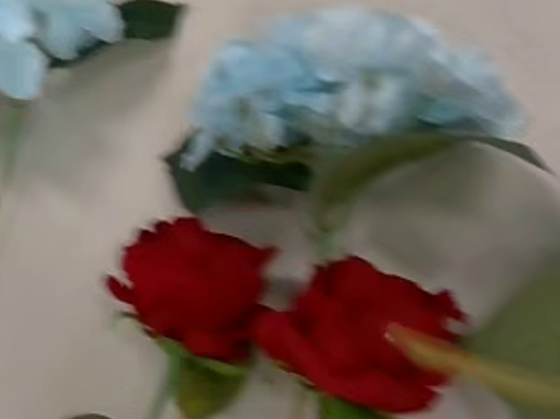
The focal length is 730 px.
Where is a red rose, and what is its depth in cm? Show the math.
Location: (208, 293)
Opposite edges: (170, 337), (210, 232)
Size in the image = sqrt((210 - 170)^2 + (337 - 232)^2) = 112 px
Physical size ≈ 5.6 cm
Depth = focal length * physical size / size in the image = 730 * 5.6 / 112 = 36.5 cm
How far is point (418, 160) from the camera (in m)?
0.38
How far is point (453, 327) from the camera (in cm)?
34.3
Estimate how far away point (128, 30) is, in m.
0.50
